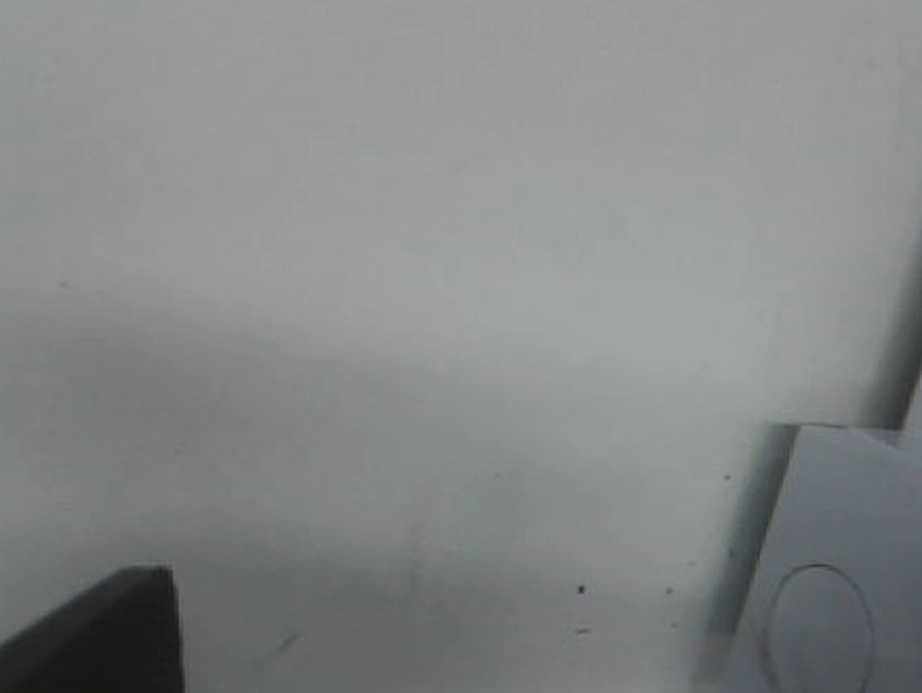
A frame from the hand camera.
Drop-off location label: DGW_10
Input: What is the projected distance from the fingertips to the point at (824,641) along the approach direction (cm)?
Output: 11.4 centimeters
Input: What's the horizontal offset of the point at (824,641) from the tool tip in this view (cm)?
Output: right: 6.2 centimeters
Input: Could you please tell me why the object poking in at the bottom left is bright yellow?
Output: It isn't yellow; it's dark, nearly black.
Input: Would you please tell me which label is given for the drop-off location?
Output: DGW_10
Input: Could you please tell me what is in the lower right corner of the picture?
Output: It is a flat, pale grey piece with straight edges and a round outline on it.
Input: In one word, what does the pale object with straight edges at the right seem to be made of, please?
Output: Unclear
